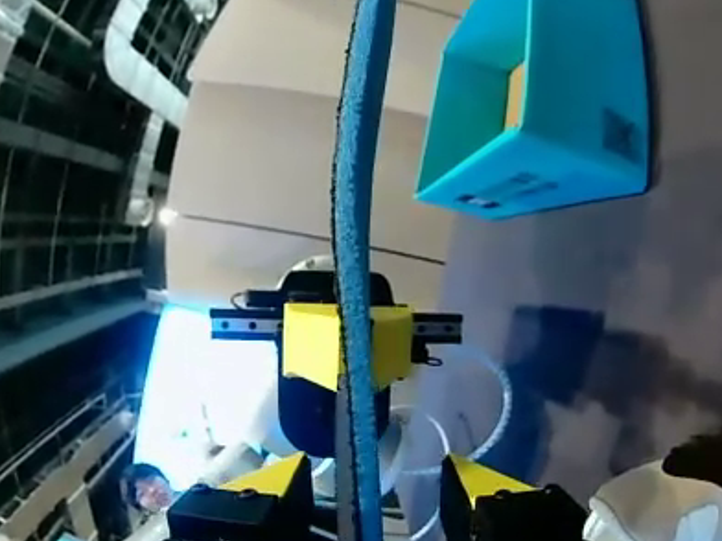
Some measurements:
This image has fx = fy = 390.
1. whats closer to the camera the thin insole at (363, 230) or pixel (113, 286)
the thin insole at (363, 230)
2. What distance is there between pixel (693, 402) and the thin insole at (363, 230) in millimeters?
~269 millimeters
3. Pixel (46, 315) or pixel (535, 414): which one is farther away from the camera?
pixel (46, 315)
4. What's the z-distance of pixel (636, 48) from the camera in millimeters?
~271 millimeters
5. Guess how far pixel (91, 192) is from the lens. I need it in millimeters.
~4426 millimeters
